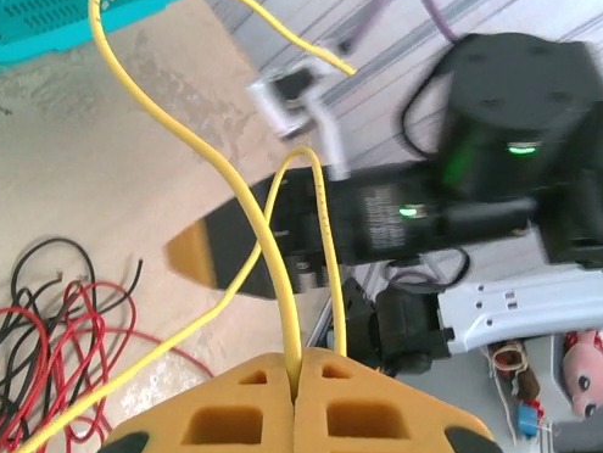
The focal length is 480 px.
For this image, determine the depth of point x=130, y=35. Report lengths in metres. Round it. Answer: 0.52 metres
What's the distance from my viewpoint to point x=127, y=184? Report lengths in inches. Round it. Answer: 18 inches
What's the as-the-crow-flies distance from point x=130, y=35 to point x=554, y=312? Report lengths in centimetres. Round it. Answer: 53 centimetres
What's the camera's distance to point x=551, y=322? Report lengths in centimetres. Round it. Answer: 45 centimetres
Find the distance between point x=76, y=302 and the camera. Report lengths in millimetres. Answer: 378 millimetres
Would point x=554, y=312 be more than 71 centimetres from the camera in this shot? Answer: no
